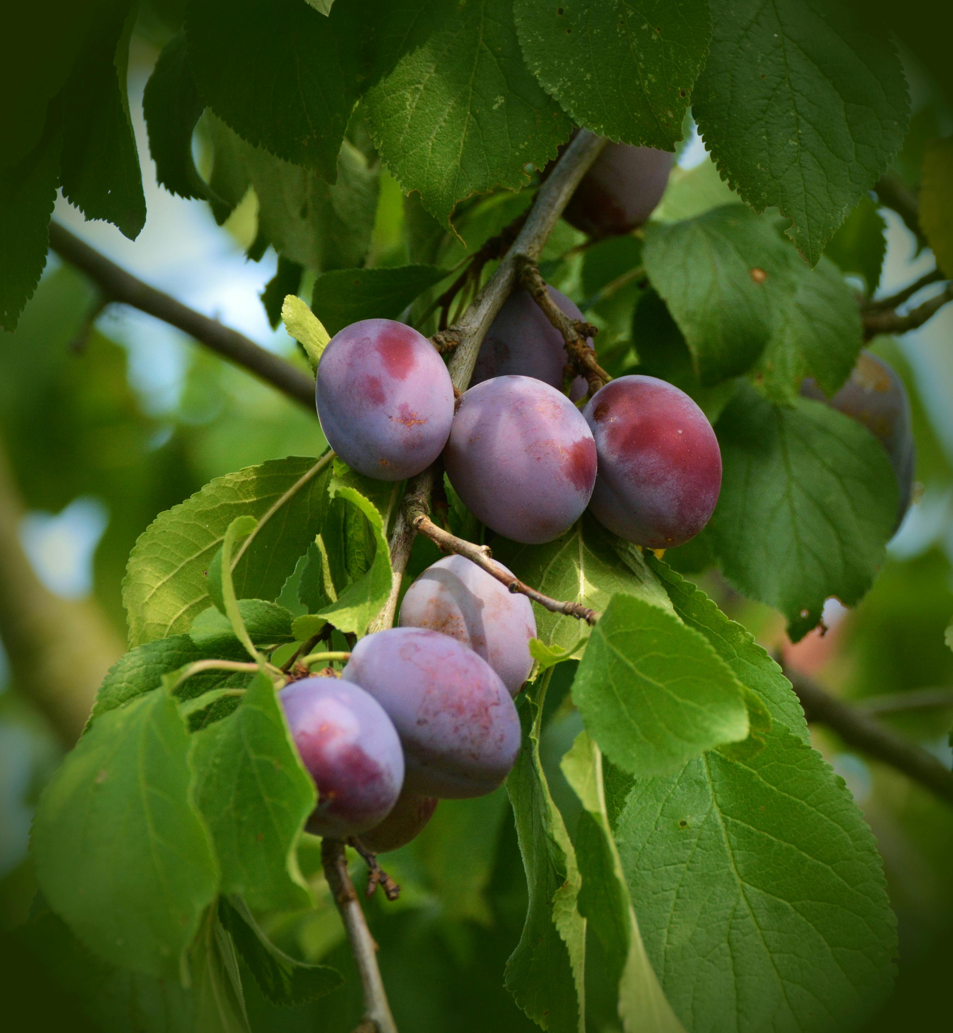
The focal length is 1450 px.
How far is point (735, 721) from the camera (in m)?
0.330
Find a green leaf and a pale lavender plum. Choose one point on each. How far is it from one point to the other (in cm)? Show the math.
Green leaf: at (128, 839), depth ≈ 31.3 cm
Pale lavender plum: at (441, 711), depth ≈ 33.3 cm
Offset across the image ≈ 7.1 cm
Depth offset = 33.3 - 31.3 = 2.0 cm
Distance = √(offset across the image² + depth offset²) = √(7.1² + 2.0²) = 7.4 cm
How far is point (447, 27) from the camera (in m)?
0.443
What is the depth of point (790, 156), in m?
0.430
